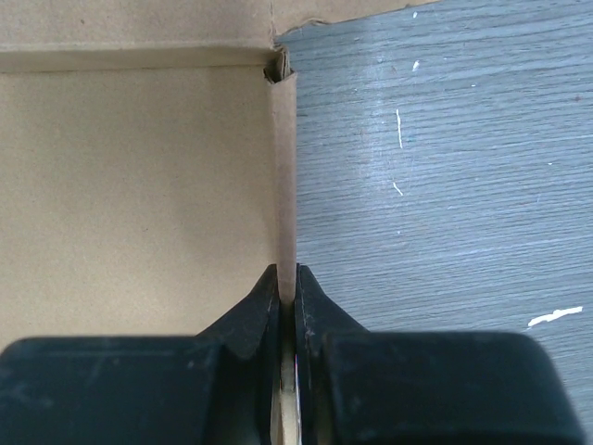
### How far does the box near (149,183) sit from the gripper fingertips, in cm?
6.9 cm

